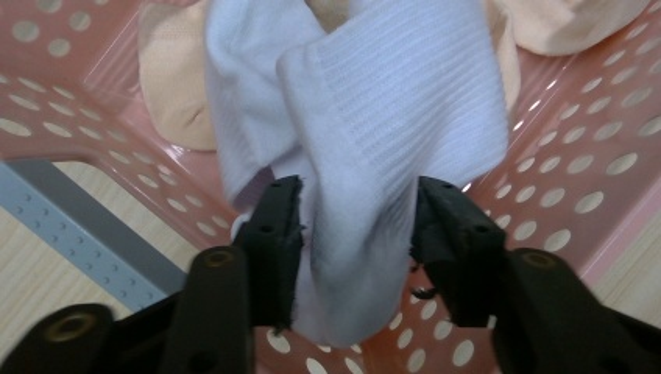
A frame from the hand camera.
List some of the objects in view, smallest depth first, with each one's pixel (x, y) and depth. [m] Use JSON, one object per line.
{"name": "pink plastic basket", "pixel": [579, 178], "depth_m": 0.115}
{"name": "beige sock", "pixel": [498, 16], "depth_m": 0.152}
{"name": "beige sock", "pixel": [170, 38], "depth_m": 0.161}
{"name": "beige sock", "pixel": [541, 27], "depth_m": 0.161}

